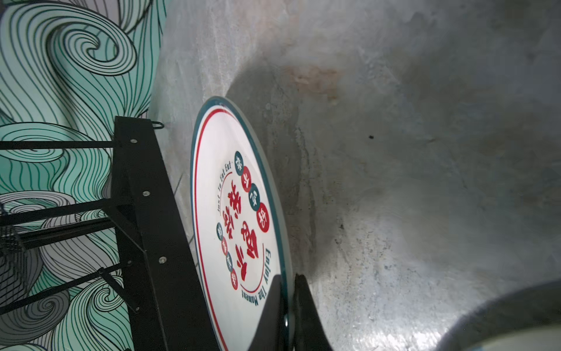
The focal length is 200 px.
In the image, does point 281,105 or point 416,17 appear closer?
point 416,17

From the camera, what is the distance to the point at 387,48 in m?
0.109

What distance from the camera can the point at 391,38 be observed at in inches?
4.25

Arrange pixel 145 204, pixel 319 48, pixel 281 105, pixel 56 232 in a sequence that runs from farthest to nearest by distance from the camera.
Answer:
pixel 56 232
pixel 145 204
pixel 281 105
pixel 319 48

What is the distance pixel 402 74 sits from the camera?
10.6 centimetres

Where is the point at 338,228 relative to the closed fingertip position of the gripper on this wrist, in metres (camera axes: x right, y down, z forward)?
(0.036, -0.015, 0.041)

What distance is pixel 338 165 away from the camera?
0.438 feet

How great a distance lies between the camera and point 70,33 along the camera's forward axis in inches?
13.05

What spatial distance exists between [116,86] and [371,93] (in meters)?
0.539

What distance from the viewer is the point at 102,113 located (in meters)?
0.464

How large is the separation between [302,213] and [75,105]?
1.869 ft

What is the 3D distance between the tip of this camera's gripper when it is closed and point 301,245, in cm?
6.5

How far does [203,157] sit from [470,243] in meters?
0.195

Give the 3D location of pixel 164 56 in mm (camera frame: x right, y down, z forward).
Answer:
(-208, -188, 338)

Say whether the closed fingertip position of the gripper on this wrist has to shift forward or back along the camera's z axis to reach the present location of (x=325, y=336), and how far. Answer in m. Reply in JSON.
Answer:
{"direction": "back", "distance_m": 0.032}

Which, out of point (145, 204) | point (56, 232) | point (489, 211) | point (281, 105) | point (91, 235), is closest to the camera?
point (489, 211)

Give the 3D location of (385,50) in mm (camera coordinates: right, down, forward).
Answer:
(56, -64, 110)

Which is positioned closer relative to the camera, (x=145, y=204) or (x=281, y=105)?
(x=281, y=105)

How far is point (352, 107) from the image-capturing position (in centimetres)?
12.4

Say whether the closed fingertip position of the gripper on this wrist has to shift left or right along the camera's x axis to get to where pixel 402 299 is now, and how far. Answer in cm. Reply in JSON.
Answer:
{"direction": "right", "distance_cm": 6.6}

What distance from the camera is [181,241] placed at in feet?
0.872

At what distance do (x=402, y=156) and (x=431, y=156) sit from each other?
0.013m

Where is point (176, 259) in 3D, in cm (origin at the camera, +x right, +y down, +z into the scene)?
(-13.9, 10.3, 25.1)

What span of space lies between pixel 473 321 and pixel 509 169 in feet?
0.221

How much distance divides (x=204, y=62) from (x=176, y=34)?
10.7 cm

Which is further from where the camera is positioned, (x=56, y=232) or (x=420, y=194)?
(x=56, y=232)

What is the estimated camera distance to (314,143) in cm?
14.5
